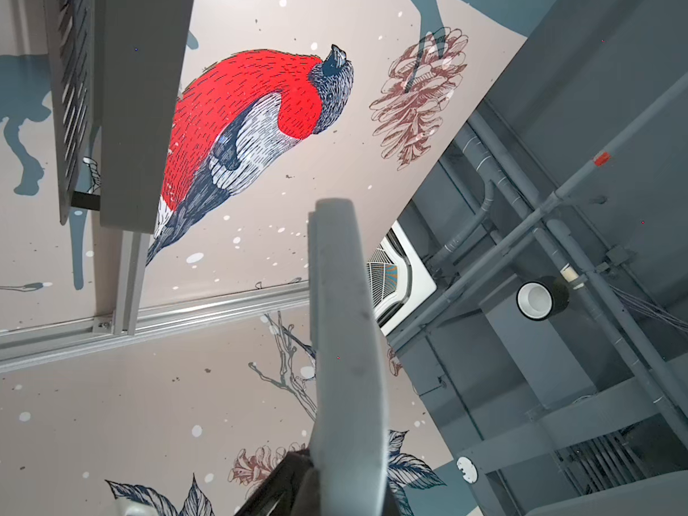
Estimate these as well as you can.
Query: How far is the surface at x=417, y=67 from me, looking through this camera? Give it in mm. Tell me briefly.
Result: Somewhere near 541 mm.
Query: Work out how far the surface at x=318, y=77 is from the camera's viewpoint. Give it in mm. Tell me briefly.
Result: 477 mm.
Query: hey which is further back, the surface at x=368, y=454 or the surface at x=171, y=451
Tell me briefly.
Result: My answer is the surface at x=171, y=451.
